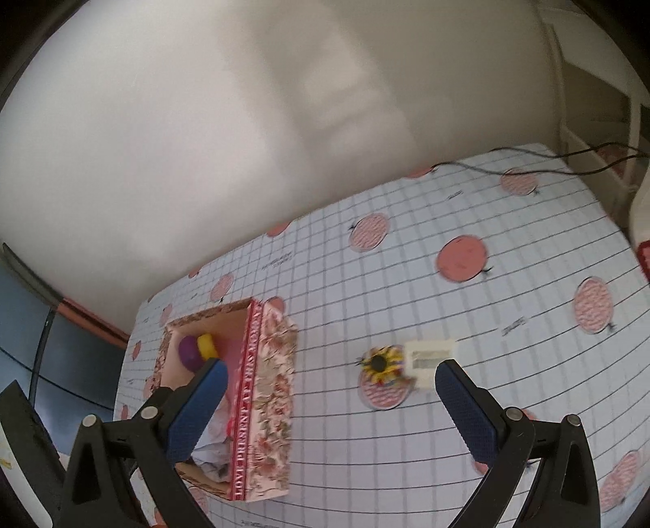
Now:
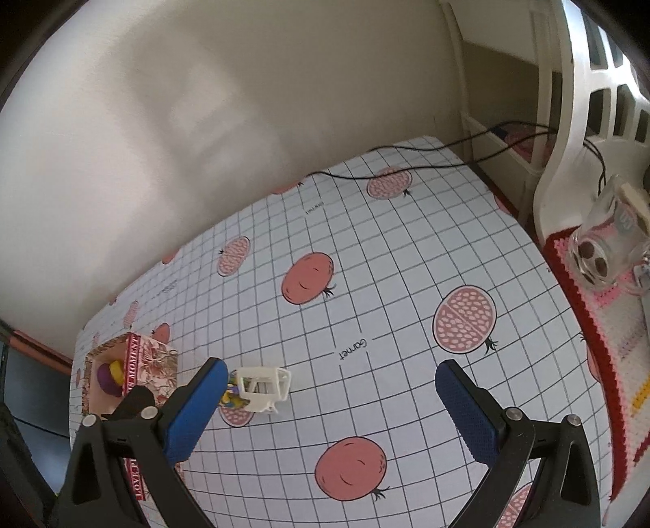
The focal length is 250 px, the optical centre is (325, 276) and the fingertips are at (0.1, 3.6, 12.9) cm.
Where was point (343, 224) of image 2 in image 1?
[488, 213]
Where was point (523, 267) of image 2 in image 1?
[627, 267]
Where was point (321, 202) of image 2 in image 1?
[461, 190]
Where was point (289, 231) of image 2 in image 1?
[434, 213]
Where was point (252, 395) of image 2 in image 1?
[420, 371]
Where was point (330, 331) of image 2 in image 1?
[491, 309]
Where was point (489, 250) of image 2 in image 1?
[603, 250]
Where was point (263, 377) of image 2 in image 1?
[431, 352]
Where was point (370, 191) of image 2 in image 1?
[505, 186]
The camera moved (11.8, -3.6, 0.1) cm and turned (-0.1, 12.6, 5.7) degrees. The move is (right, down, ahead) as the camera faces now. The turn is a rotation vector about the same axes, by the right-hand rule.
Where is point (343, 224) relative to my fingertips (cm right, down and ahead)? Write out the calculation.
Same point in image 1: (488, 213)
Lens distortion: too large to triangulate
Depth by eye: about 30.7 cm
Right of the camera: about 2.3 cm
Down from the camera: about -6.6 cm
From the fingertips = (right, down, depth) - fingertips = (2.3, -6.6, 30.7) - (0.1, 3.6, 12.9) = (2.2, -10.2, 17.8) cm
Is that point where the fingertips would close? no
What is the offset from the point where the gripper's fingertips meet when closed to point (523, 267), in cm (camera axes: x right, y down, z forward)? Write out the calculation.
Same point in image 1: (627, 267)
Lens distortion: too large to triangulate
Depth by eye: about 19.5 cm
Right of the camera: about 20.2 cm
Down from the camera: about -1.0 cm
From the fingertips = (right, down, depth) - fingertips = (20.2, -1.0, 19.5) - (0.1, 3.6, 12.9) = (20.1, -4.6, 6.6) cm
Is that point where the fingertips would close? no
